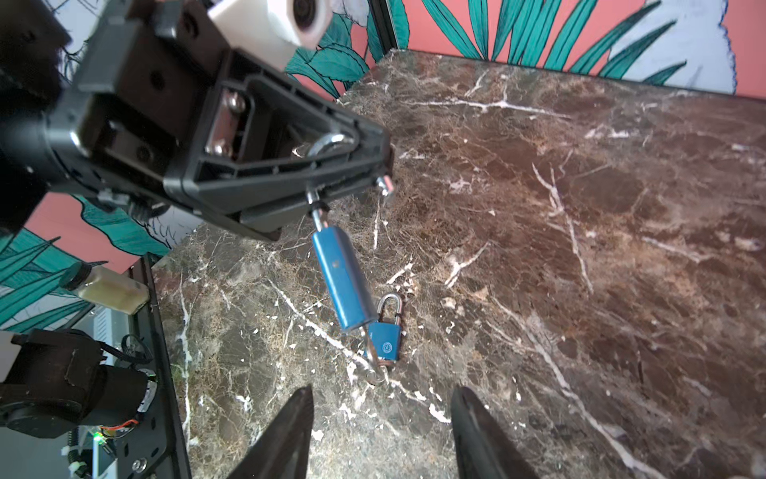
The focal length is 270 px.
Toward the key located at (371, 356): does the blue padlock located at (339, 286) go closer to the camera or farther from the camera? Farther.
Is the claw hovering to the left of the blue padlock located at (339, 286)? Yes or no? No.
